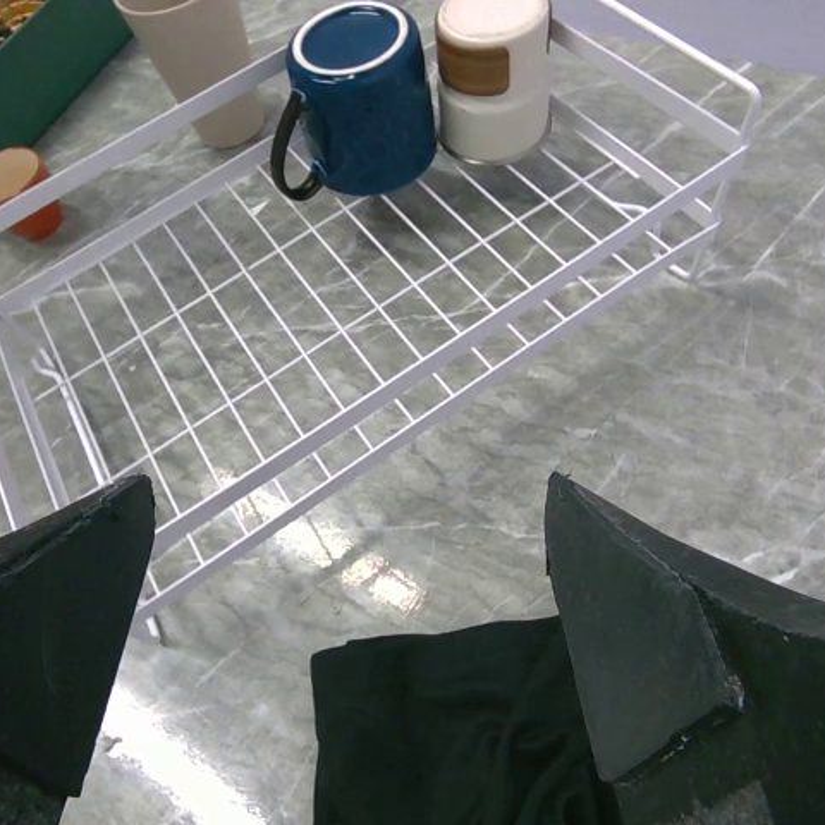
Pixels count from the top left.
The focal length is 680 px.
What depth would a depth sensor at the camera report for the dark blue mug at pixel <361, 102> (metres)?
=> It's roughly 0.395m from the lens.
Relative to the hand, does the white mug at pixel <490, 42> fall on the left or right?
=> Going by the photo, right.
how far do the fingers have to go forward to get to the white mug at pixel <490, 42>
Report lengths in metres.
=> Looks like 0.321m.
